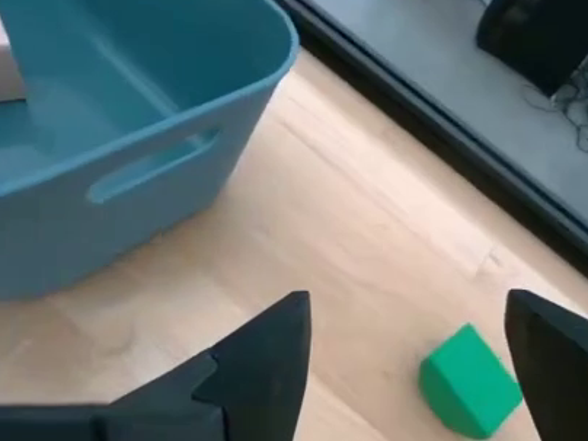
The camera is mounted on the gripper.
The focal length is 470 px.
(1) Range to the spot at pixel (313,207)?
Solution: The spot at pixel (313,207) sits about 23.6 cm away.
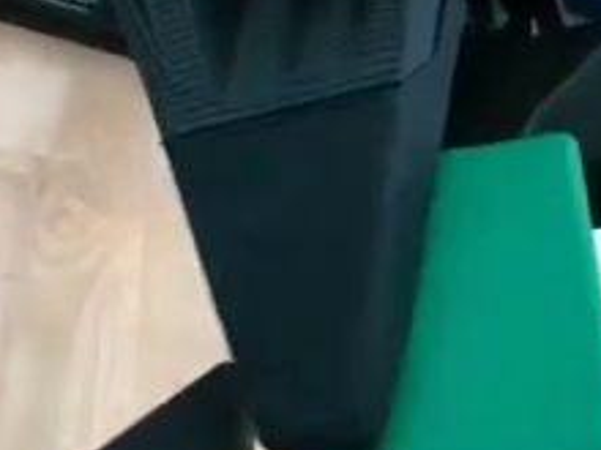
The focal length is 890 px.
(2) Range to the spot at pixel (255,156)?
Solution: The spot at pixel (255,156) sits about 8.8 cm away.
